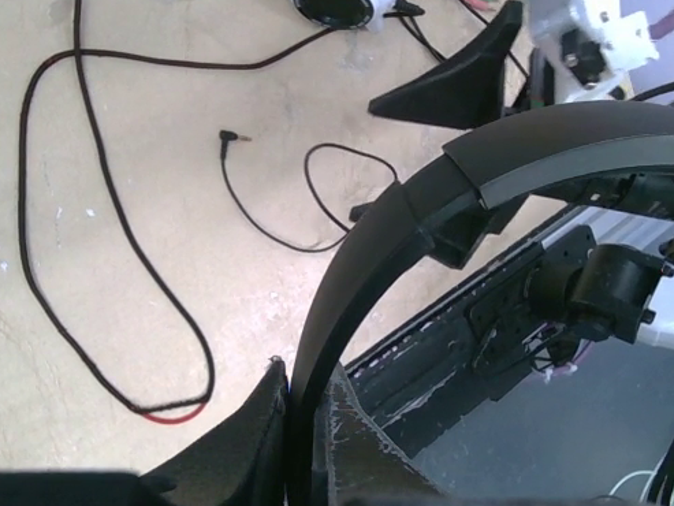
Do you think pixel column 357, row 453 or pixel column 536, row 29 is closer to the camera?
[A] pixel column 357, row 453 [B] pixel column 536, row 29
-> [A]
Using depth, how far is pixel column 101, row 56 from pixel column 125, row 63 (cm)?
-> 1.7cm
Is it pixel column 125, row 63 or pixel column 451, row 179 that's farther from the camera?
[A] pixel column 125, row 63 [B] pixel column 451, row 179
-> [A]
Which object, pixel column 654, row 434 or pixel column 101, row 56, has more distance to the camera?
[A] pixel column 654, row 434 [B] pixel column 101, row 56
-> [A]
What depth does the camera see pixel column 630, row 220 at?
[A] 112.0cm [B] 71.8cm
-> [B]
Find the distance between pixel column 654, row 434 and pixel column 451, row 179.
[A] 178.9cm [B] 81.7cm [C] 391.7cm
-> [B]
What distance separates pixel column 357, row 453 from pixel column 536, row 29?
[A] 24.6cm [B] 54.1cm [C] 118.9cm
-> [A]
